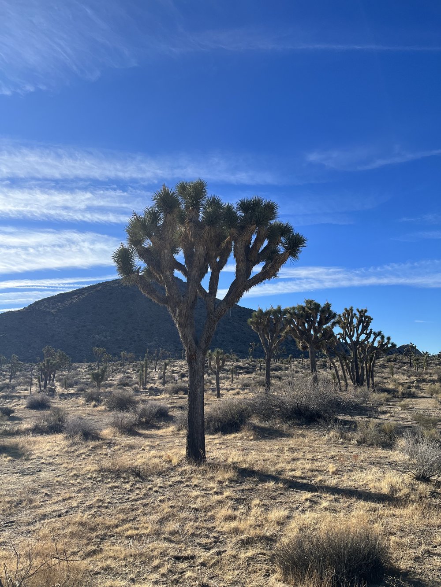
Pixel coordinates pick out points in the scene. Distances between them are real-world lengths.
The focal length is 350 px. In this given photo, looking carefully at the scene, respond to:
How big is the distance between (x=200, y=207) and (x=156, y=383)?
29645 mm

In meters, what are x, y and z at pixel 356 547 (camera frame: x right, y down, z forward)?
(1.59, 2.97, 4.12)

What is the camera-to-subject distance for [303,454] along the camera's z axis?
32.6 feet

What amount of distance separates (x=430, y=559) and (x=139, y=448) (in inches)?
363

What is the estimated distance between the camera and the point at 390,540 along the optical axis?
4.85 meters

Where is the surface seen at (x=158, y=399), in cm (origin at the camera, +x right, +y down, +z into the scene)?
(-462, 788, 2636)

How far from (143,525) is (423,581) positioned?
160 inches

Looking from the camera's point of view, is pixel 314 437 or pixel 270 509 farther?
pixel 314 437

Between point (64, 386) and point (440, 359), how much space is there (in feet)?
154

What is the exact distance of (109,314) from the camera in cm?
7006

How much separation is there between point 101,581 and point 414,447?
22.8ft

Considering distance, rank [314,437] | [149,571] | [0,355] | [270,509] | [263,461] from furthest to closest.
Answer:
[0,355] > [314,437] > [263,461] > [270,509] > [149,571]

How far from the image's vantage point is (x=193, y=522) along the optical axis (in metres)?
5.92

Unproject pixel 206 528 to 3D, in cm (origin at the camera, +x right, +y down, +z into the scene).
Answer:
(-22, 378, 568)

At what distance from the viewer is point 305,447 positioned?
35.1 feet

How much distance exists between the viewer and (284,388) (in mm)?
16641

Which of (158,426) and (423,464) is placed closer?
(423,464)

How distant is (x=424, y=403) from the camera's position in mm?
19469

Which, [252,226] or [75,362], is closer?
[252,226]

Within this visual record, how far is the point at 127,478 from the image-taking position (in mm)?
8578

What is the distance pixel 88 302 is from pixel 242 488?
237ft

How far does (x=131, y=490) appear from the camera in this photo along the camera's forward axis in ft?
25.3

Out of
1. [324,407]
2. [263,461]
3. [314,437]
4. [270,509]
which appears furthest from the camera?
[324,407]
